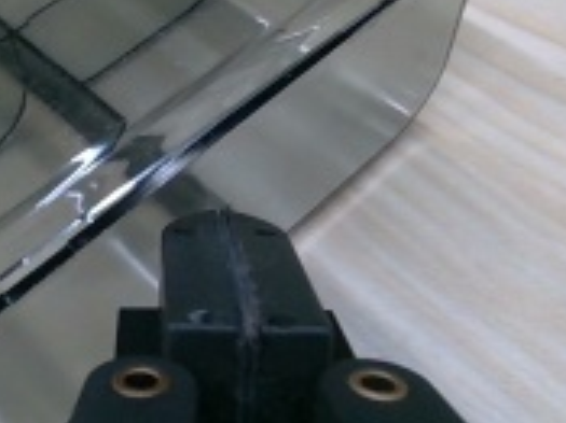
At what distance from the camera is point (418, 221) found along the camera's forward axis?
0.470 ft

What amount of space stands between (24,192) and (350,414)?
0.096 metres

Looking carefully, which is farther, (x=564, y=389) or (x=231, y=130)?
(x=564, y=389)

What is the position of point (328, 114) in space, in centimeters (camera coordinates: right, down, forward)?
(0.6, -1.4, 10.3)

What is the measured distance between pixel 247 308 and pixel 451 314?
6.6 cm

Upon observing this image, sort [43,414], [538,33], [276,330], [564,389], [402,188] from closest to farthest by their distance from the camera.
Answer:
1. [276,330]
2. [43,414]
3. [564,389]
4. [402,188]
5. [538,33]

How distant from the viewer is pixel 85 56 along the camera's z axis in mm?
166

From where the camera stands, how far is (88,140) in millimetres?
151

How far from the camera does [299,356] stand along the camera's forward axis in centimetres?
7.3

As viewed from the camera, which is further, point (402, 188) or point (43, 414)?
point (402, 188)

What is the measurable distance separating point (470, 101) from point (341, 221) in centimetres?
4.2

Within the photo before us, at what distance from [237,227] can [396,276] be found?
0.172 ft

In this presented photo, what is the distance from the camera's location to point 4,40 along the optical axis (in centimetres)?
16.9

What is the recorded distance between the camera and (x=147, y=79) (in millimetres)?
163

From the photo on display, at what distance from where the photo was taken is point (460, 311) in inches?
5.23

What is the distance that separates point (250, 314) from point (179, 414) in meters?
0.015

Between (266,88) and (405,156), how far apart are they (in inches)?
2.66

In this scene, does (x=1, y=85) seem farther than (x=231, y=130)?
Yes

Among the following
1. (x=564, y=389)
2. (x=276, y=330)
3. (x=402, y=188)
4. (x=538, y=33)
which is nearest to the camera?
(x=276, y=330)

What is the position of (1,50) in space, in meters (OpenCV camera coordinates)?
(-0.070, -0.041, 0.166)

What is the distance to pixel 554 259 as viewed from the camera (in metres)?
0.139

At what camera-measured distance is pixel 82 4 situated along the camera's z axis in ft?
0.575

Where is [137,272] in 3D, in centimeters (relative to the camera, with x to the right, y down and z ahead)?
(-1.9, 0.8, 9.0)
